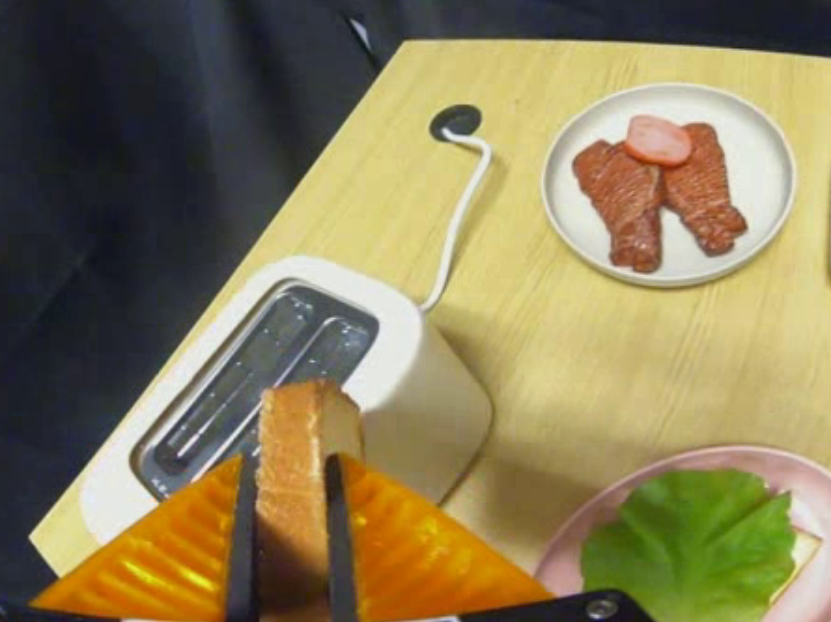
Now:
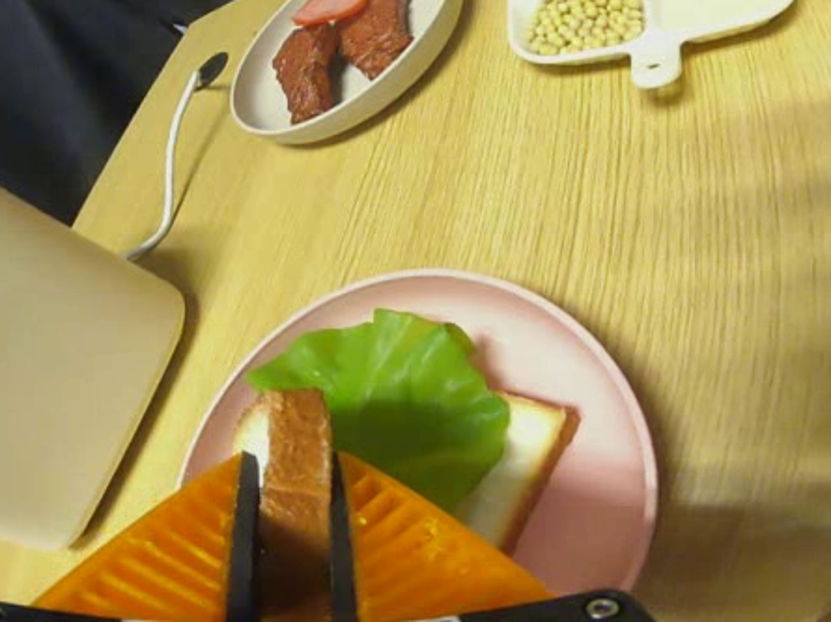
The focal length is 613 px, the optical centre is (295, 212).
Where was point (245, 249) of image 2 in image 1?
[549, 363]
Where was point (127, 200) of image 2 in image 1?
[359, 239]
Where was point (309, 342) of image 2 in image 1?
[665, 484]
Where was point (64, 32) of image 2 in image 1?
out of view
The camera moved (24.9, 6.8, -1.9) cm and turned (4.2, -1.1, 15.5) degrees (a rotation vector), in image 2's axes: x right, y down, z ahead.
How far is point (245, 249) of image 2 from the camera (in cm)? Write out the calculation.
Same point in image 1: (549, 363)
Lens distortion: too large to triangulate
Estimated depth ≈ 40.2 cm
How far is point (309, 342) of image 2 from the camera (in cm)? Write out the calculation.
Same point in image 1: (665, 484)
Lens distortion: too large to triangulate
Estimated depth ≈ 27.1 cm
